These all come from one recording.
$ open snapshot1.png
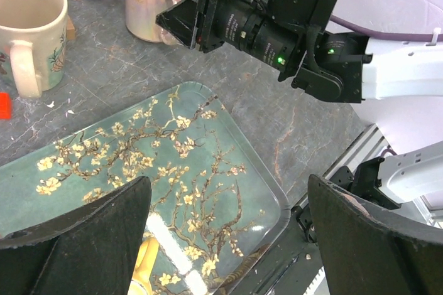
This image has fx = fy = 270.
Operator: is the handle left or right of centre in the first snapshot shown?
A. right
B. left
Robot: B. left
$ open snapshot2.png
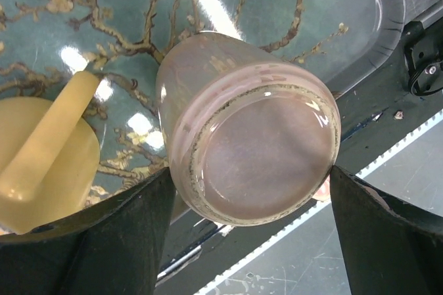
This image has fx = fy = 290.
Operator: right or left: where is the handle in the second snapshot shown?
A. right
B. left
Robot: B. left
